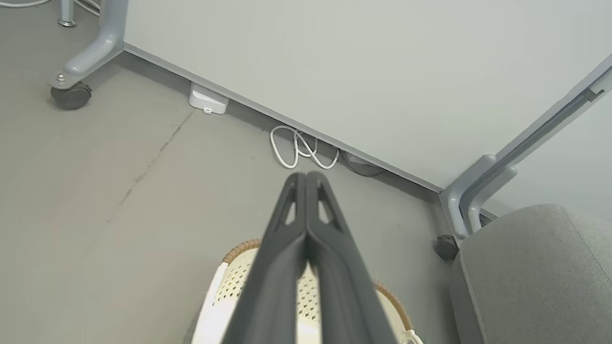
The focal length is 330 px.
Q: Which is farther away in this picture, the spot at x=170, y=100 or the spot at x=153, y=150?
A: spot at x=170, y=100
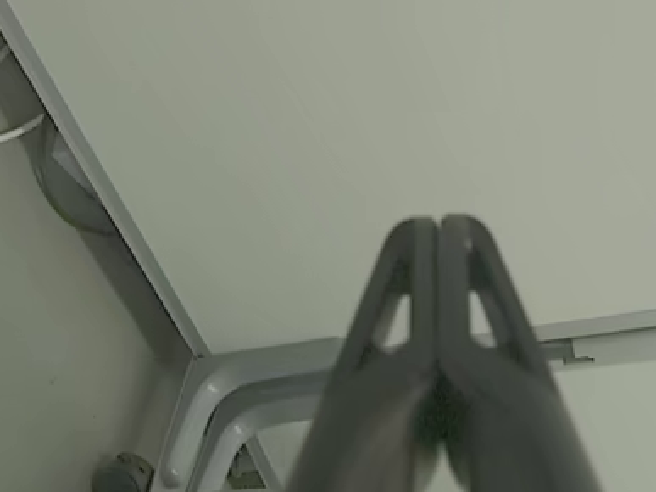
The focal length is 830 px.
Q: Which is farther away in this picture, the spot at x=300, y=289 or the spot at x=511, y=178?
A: spot at x=300, y=289
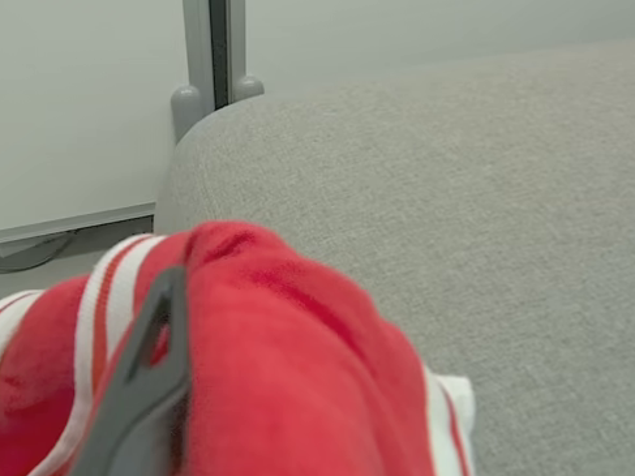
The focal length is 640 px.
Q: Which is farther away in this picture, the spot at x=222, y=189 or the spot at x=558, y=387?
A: spot at x=222, y=189
